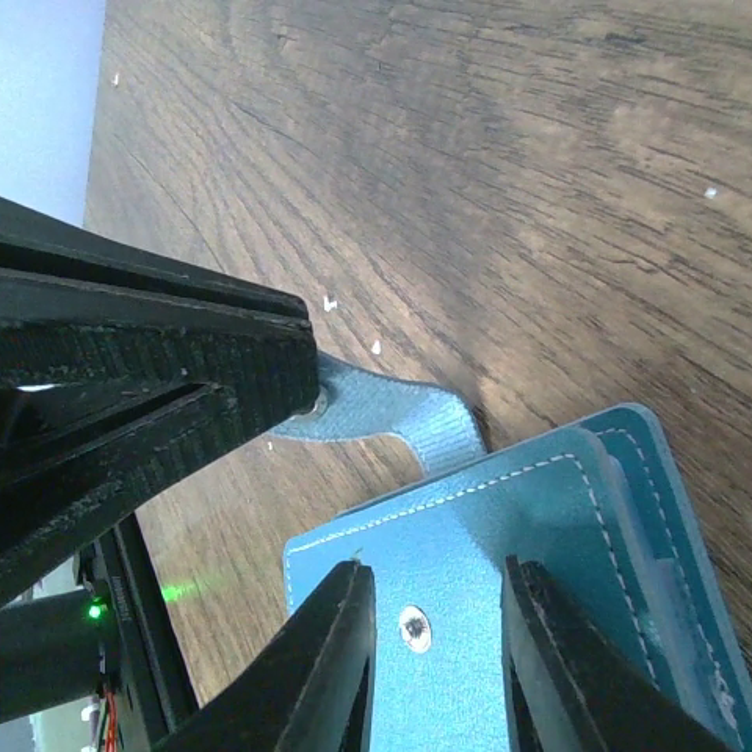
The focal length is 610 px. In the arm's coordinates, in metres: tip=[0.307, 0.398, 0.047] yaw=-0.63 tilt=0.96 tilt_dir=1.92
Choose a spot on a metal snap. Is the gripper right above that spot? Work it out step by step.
Metal snap: at (417, 632)
Going straight down, the gripper lands at: (491, 582)
Gap right in the image ≈ -0.019 m
Gap up in the image ≈ -0.014 m
Image right, in the arm's axes = (cos(yaw), sin(yaw)) = (cos(-0.63), sin(-0.63)) = (0.808, -0.589)
Image up, in the arm's axes = (-sin(yaw), cos(yaw)) = (0.589, 0.808)
Move = gap right × image right + gap up × image up = -0.019 × (0.808, -0.589) + (-0.014) × (0.589, 0.808) = (-0.024, 0.000) m
Goal = tip + move = (0.307, 0.398) + (-0.024, 0.000) = (0.283, 0.398) m
Distance to move = √((-0.024)² + 0.000²) = 0.024 m
Lined up (within 0.02 m)? 0.024 ≥ 0.02, so no
